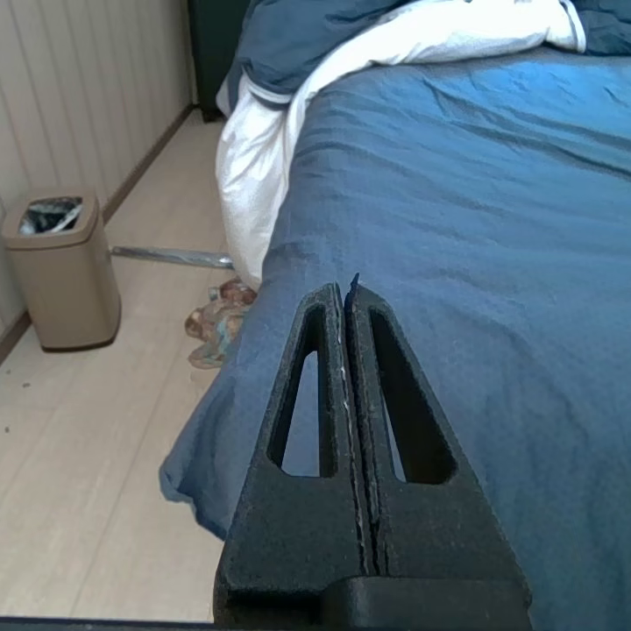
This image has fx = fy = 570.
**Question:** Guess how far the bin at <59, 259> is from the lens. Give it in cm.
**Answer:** 95.7

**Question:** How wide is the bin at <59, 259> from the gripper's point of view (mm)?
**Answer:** 156

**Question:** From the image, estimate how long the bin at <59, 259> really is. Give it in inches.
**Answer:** 11.7

